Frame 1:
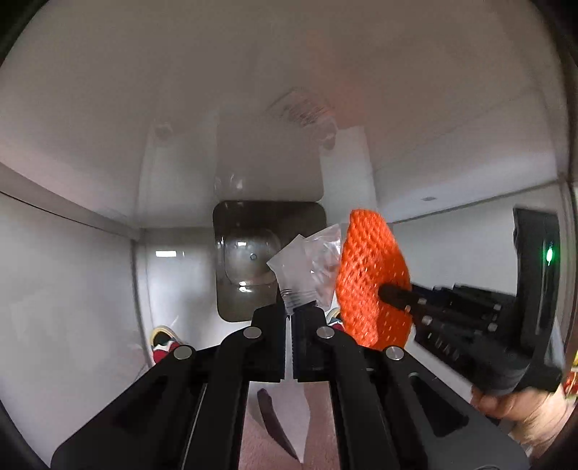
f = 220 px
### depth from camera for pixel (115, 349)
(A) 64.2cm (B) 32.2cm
B

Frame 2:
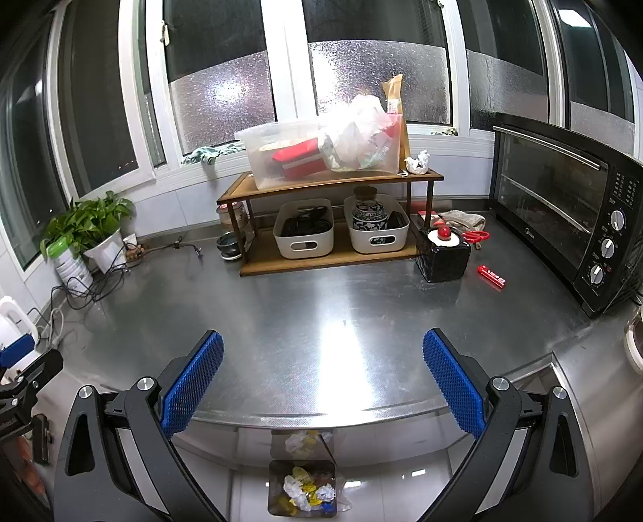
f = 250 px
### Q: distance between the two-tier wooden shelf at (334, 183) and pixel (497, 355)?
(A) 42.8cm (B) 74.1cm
A

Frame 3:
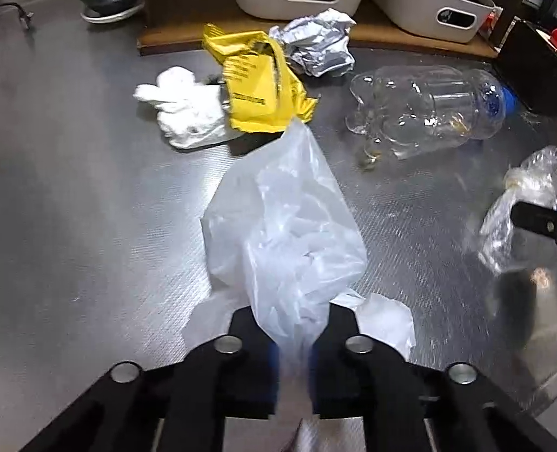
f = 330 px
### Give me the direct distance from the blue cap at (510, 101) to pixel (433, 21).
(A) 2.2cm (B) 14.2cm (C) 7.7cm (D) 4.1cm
B

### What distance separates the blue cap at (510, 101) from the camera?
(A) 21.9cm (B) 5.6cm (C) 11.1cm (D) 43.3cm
A

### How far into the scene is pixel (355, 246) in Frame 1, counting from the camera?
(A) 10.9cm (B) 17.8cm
B

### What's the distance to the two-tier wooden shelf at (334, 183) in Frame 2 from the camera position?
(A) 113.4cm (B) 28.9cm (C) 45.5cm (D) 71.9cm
C

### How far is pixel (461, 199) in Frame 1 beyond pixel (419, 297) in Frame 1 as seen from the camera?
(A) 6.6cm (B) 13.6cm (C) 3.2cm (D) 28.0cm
D

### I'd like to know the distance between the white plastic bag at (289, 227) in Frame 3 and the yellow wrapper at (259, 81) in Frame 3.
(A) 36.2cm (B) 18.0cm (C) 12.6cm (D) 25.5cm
C

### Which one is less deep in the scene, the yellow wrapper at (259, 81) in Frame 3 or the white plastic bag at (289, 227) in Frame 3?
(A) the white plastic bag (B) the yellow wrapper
A

